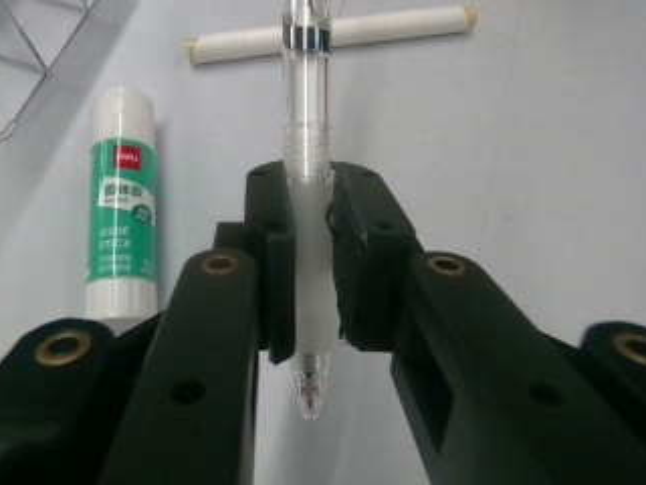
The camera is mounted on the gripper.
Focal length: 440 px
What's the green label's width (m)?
Approx. 0.022 metres
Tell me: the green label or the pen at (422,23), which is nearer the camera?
The green label
